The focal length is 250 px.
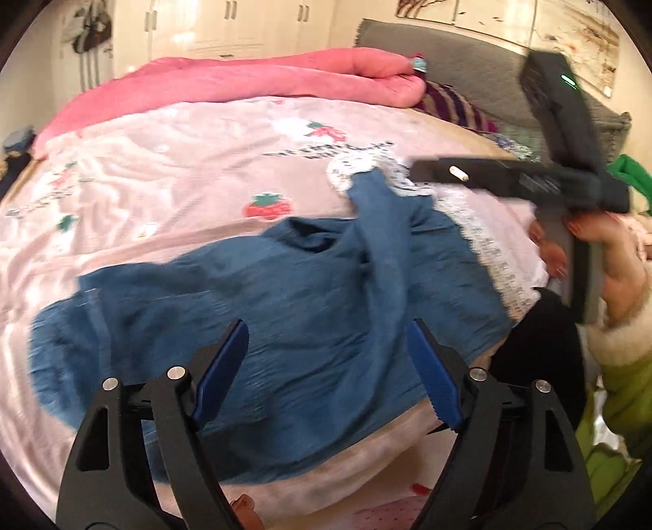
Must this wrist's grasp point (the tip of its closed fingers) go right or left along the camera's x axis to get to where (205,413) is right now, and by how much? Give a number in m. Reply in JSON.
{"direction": "left", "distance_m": 0.037}

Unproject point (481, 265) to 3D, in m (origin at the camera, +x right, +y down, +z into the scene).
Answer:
(0.187, 0.007, 0.259)

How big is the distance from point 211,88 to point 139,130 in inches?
9.94

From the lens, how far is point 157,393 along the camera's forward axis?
5.6 centimetres

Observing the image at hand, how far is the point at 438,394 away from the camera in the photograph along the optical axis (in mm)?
73

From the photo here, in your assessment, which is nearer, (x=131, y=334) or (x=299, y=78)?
(x=131, y=334)

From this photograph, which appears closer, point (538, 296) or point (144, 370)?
point (144, 370)

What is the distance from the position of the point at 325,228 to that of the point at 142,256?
0.605 ft

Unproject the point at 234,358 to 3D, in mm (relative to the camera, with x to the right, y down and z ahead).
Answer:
(-36, 39, 90)

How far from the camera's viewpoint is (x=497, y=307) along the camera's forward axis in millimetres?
233

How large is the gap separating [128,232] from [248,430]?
0.813ft

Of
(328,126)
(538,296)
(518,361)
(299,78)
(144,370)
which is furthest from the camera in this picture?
(299,78)

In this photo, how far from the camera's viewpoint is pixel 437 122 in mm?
822

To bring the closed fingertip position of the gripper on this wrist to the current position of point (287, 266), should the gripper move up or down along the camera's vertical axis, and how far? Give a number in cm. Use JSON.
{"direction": "up", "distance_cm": 3.0}

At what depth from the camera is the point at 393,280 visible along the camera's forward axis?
0.198m

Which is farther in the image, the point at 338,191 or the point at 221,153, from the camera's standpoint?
the point at 221,153

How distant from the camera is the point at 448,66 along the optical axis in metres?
1.095

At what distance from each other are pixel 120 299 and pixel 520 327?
15.59 inches

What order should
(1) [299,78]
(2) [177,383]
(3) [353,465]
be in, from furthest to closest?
(1) [299,78], (3) [353,465], (2) [177,383]

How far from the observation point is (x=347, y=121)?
21.35 inches

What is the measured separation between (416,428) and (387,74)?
1.310m

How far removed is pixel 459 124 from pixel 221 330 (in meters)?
1.245

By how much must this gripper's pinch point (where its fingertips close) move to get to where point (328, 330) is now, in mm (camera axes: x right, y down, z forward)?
(2, 15, 44)

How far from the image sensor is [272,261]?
6.79 inches

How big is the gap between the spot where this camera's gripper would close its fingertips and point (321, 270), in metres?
0.051

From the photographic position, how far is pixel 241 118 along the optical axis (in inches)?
18.43

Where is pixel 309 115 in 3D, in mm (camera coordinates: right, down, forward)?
(-38, -347, 531)
